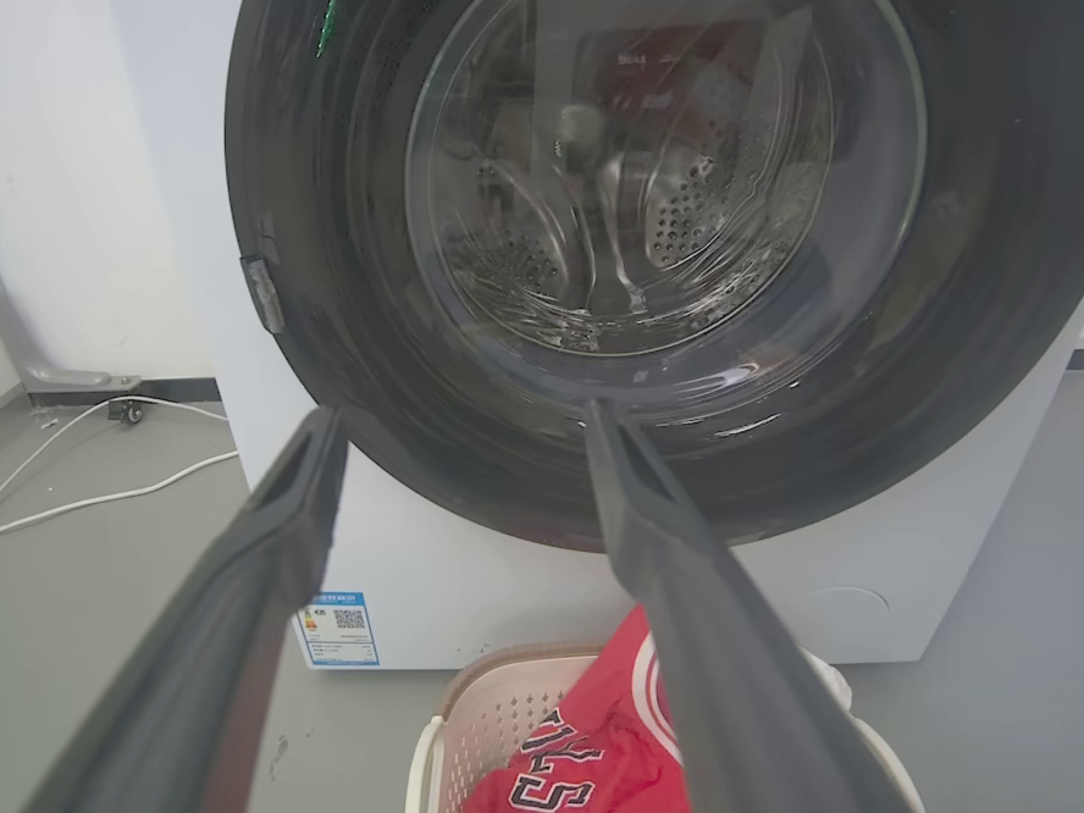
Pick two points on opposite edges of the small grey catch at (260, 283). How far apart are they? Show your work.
Real size ≈ 5.0 cm
Opposite edges: (252, 255), (277, 335)
Size in the image = √((277 - 252)² + (335 - 255)²) = 84 px
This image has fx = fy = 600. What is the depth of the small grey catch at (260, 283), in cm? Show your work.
Distance = focal length × real size / size in the image = 600 × 5.0 / 84 = 35.7 cm
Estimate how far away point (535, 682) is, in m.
0.484
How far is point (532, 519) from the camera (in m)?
0.435
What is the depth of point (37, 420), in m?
1.133
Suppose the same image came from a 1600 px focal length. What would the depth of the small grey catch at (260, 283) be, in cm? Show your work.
Distance = focal length × real size / size in the image = 1600 × 5.0 / 84 = 95.2 cm
